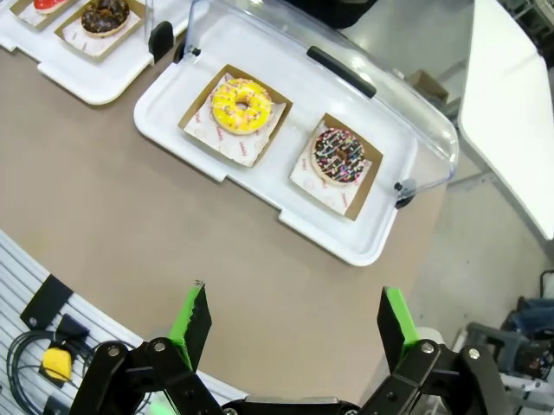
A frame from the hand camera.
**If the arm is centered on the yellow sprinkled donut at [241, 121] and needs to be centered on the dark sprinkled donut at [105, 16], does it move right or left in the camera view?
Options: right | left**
left

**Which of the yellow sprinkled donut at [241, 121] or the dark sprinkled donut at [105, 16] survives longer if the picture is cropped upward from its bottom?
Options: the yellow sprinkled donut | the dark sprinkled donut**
the dark sprinkled donut

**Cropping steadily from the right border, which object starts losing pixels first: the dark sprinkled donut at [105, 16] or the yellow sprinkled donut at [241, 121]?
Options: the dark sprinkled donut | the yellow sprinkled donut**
the yellow sprinkled donut

